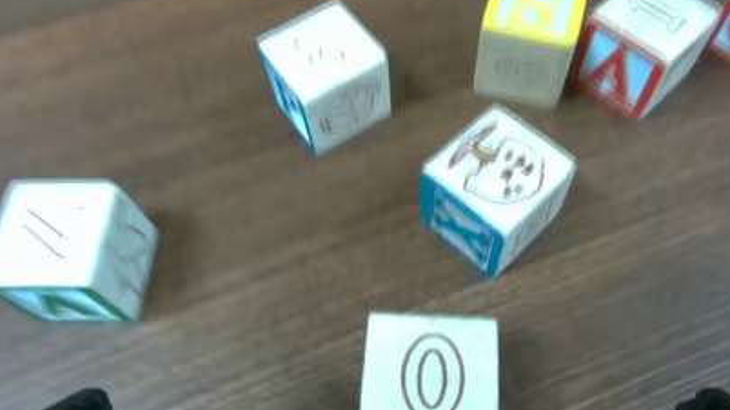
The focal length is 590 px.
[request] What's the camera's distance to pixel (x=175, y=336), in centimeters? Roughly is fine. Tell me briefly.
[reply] Pixel (x=175, y=336) sits about 18 centimetres away.
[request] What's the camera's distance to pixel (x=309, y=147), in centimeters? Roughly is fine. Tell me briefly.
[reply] Pixel (x=309, y=147) sits about 20 centimetres away.
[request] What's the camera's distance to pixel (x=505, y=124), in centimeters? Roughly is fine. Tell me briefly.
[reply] Pixel (x=505, y=124) sits about 16 centimetres away.
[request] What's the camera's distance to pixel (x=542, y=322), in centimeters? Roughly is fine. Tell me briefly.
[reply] Pixel (x=542, y=322) sits about 17 centimetres away.
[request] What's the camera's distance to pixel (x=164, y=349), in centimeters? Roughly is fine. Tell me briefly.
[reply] Pixel (x=164, y=349) sits about 17 centimetres away.
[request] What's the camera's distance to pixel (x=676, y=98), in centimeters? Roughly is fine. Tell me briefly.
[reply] Pixel (x=676, y=98) sits about 20 centimetres away.
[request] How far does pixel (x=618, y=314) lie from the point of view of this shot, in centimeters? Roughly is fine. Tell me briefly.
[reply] I'd estimate 17 centimetres.
